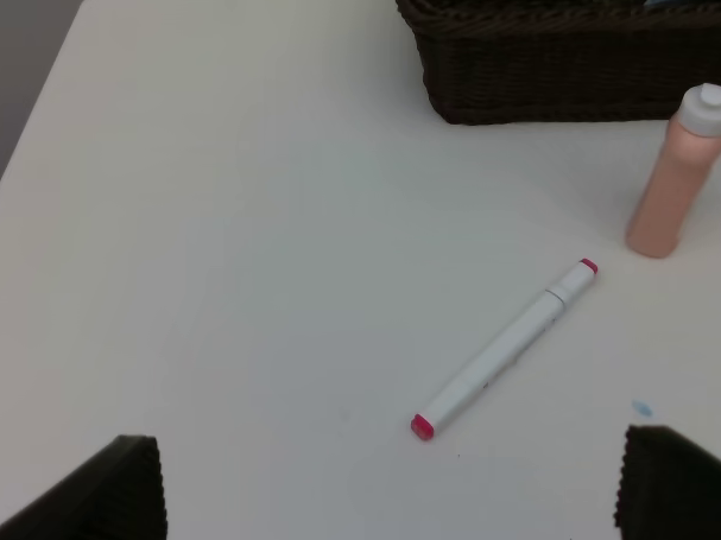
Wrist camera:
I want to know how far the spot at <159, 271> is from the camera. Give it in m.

0.443

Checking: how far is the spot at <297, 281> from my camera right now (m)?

0.432

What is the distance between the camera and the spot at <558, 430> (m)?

0.362

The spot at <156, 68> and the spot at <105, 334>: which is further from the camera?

spot at <156, 68>

